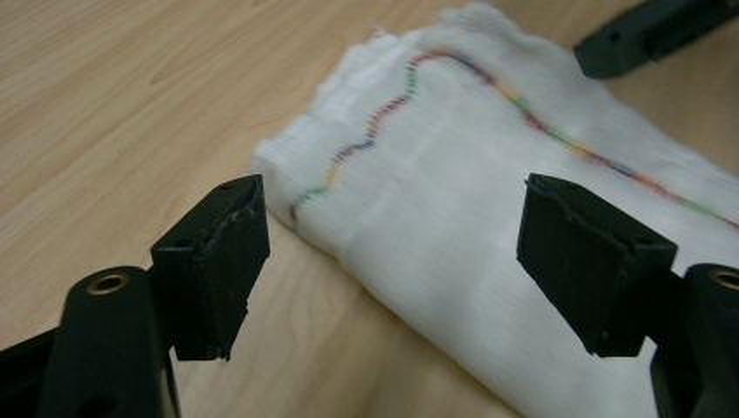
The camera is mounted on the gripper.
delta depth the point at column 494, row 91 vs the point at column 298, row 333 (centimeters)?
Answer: 5.2
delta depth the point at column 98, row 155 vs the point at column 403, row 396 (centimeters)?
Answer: 4.5
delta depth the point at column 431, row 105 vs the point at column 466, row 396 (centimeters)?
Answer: 5.4
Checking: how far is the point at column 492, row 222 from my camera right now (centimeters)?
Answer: 15.5
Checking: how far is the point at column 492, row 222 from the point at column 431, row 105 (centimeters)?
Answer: 6.4
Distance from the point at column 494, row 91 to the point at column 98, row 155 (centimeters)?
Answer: 19.0
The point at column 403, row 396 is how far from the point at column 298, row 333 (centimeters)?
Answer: 4.2
